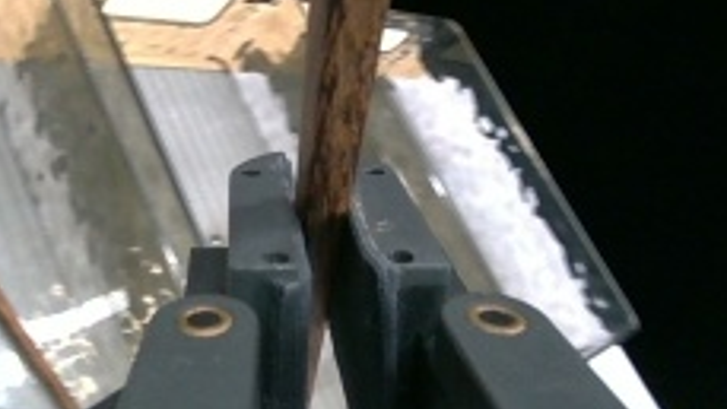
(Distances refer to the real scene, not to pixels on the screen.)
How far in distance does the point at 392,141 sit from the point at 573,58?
3.087 ft

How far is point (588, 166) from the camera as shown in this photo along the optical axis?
129.6 centimetres

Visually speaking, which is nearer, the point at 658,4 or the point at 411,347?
the point at 411,347

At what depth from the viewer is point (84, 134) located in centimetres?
27.0

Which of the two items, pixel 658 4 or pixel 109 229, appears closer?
pixel 109 229

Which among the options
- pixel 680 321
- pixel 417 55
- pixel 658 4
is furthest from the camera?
pixel 680 321

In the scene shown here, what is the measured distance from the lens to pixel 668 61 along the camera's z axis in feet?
3.912

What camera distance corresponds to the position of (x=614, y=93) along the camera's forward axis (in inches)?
49.12

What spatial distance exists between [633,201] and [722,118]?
0.620 feet

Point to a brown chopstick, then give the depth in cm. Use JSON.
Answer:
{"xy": [353, 20], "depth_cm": 7.2}

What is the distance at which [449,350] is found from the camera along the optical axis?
70mm

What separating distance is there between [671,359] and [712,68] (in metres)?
0.496

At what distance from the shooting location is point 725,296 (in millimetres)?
1219

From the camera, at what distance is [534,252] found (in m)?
0.538

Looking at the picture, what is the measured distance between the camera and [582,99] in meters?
1.278

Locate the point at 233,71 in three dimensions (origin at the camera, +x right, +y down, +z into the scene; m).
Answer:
(-0.087, -0.089, 0.450)

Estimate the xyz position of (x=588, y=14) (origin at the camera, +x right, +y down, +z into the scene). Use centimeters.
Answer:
(38.2, -33.0, 124.5)

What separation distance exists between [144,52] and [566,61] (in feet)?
3.357
